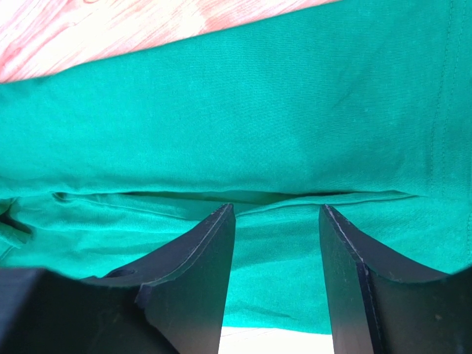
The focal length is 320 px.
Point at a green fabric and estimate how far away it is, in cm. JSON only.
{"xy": [349, 103], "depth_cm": 19.6}
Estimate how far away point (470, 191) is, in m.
0.18
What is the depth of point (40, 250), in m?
0.30
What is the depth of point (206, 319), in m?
0.09
